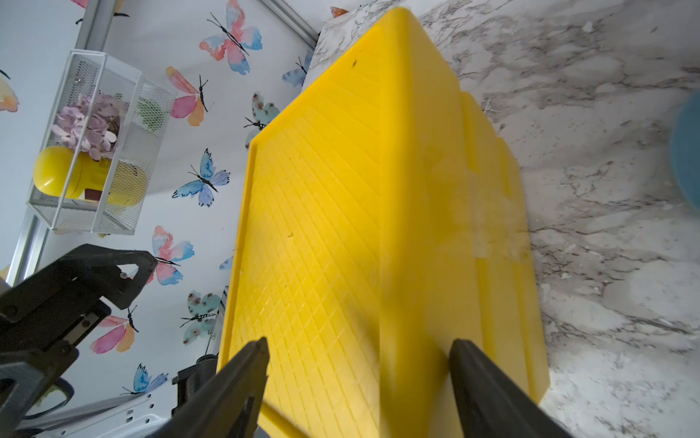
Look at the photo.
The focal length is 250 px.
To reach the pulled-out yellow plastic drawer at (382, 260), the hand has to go right.
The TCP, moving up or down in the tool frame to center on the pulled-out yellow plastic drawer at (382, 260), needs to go 3 cm up.
